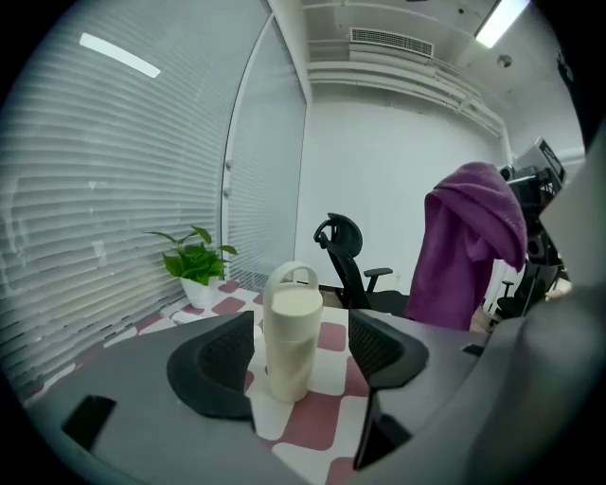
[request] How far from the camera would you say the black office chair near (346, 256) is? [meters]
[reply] 0.473 meters
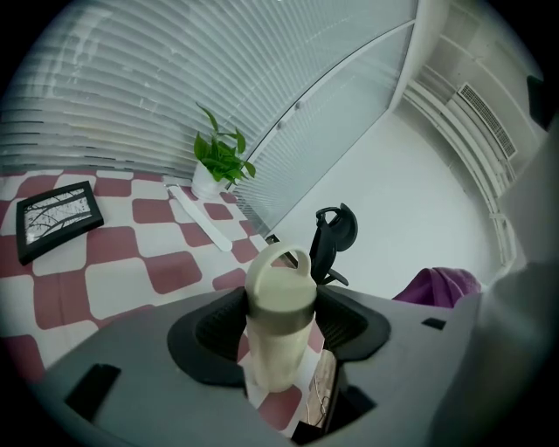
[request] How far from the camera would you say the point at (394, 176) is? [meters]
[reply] 1.252 meters
